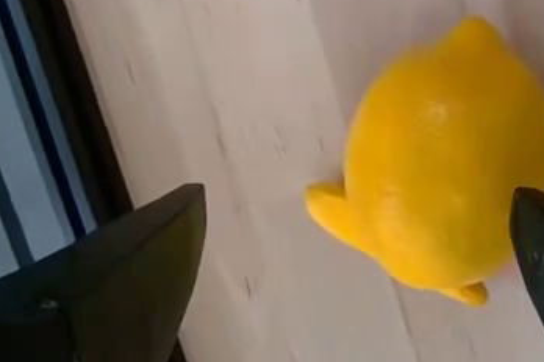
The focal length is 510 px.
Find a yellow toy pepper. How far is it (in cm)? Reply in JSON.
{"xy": [446, 178], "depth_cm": 11.9}
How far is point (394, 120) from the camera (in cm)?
12.5
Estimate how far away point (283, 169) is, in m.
0.185
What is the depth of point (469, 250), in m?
0.122
